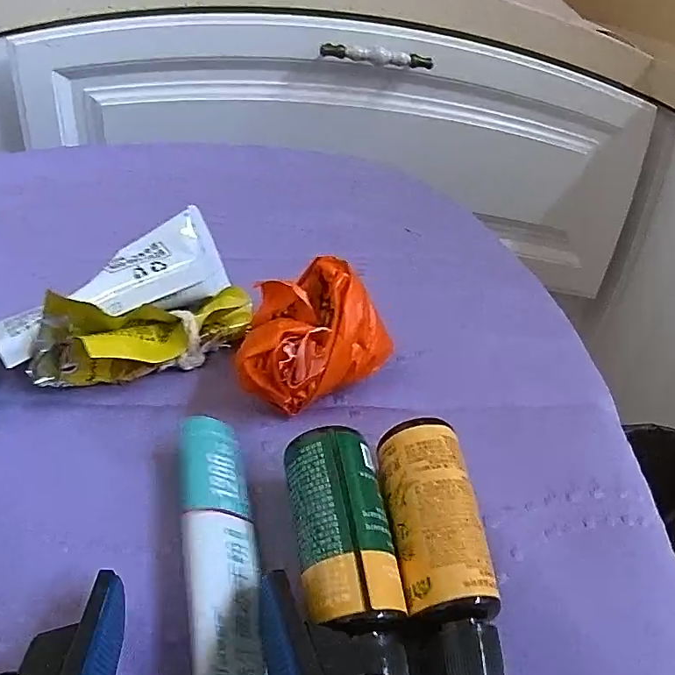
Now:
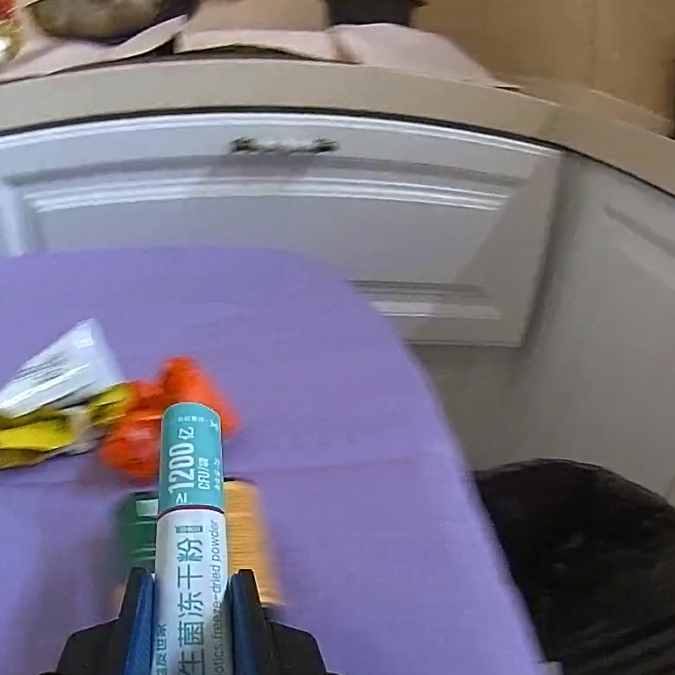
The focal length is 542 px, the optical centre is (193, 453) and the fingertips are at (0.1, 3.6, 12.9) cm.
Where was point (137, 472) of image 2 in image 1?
[274, 397]
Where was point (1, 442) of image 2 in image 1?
[87, 350]
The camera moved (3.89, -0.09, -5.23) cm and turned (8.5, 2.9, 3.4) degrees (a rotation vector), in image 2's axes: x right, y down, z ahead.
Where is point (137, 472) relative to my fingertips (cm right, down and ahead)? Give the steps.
Same point in image 1: (274, 397)
Lens distortion: small
Corrected for the turn = (274, 397) rotated by (-8.5, -2.9, -3.4) degrees = (245, 474)
Disparity in x = 245 - 137 = 108 px
Pixels from centre = 245 - 193 = 52 px
Depth = (focal length × move right - pixels from centre × move ahead) / disparity = (542 × 3.89 - 52 × (-5.23)) / 108 = (2108.38 - (-271.96)) / 108 = 2380.34 / 108 = 22.0 cm
Right of the camera = (x - centre x) × depth / focal length = (137 - 193) × 22.0 / 542 = -2.3 cm
Down from the camera = (y - centre y) × depth / focal length = (472 - 453) × 22.0 / 542 = 0.8 cm
Offset = (right, down, depth) - fingertips = (-2.3, 0.8, 22.0) - (0.1, 3.6, 12.9) = (-2.4, -2.8, 9.1) cm
Between the fingers? no
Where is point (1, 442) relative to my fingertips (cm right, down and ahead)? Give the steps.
Same point in image 1: (87, 350)
Lens distortion: too large to triangulate
Estimated depth ≈ 21.3 cm
Right of the camera ≈ -7.9 cm
Down from the camera ≈ -0.4 cm
Offset = (right, down, depth) - fingertips = (-7.9, -0.4, 21.3) - (0.1, 3.6, 12.9) = (-8.0, -4.0, 8.4) cm
Between the fingers? no
